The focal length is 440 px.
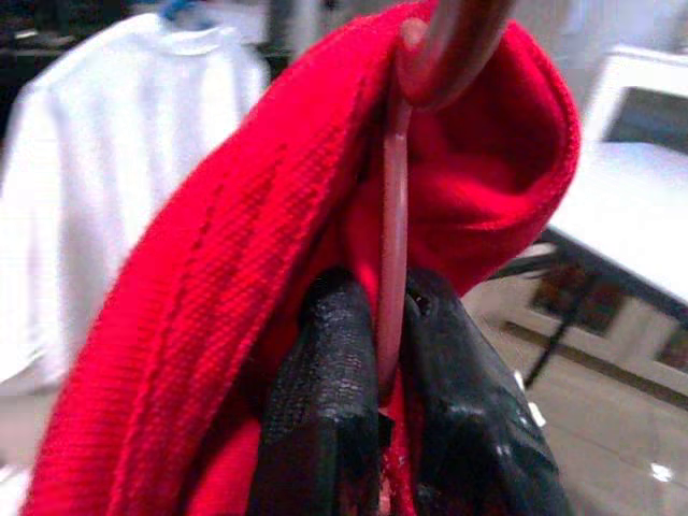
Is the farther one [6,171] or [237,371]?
[6,171]

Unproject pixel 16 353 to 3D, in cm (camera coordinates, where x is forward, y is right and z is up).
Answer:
(32.8, -25.3, -7.2)

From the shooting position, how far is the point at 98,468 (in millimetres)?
64

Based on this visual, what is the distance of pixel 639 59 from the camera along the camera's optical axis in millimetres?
1045

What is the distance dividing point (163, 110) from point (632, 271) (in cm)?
44.4

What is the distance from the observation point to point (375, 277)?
8.3 cm

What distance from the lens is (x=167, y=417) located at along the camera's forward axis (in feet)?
0.215

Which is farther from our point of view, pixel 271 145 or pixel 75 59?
pixel 75 59

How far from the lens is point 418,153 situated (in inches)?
3.57

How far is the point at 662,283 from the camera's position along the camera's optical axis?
0.348 metres

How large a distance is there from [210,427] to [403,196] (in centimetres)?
5.1

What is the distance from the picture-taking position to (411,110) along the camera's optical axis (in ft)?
0.253

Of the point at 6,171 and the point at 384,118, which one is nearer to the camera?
the point at 384,118

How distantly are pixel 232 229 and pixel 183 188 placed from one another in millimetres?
15

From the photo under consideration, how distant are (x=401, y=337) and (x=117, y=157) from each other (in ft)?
1.257

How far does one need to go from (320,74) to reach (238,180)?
2.4 cm

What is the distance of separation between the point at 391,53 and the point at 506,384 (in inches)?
2.17

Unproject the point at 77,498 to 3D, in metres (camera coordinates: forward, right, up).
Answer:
(0.063, -0.040, -0.035)

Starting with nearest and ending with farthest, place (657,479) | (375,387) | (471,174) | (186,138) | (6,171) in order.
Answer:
(375,387) < (471,174) < (6,171) < (186,138) < (657,479)

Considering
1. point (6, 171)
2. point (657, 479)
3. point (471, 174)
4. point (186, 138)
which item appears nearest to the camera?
point (471, 174)

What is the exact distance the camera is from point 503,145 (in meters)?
0.088

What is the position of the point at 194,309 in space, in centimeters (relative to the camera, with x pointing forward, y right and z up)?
(6.5, -2.3, -0.8)

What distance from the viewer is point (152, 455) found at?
0.216 feet
